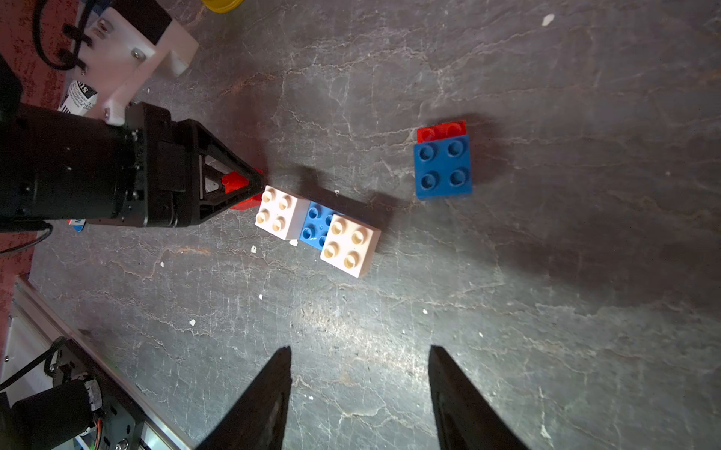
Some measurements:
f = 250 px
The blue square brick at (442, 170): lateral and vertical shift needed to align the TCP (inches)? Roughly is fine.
2 right, 2 up
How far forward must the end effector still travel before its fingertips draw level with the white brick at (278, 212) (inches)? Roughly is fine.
4
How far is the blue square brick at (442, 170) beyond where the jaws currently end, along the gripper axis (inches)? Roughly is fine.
3
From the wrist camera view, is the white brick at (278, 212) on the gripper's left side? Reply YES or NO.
YES
